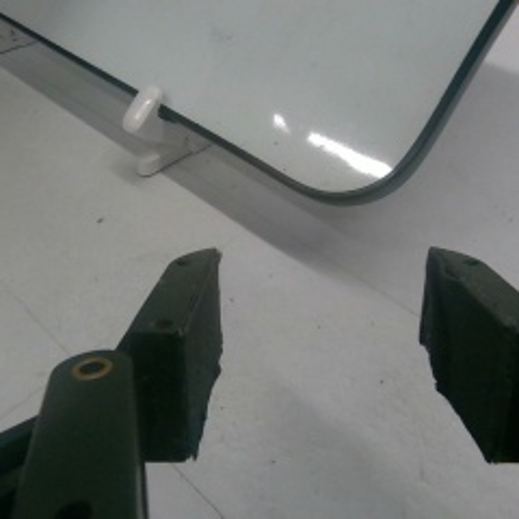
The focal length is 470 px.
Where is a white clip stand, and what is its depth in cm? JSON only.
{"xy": [174, 143], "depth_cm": 21.7}
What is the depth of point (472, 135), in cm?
24.2
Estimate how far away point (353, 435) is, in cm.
14.2
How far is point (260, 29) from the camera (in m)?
0.185
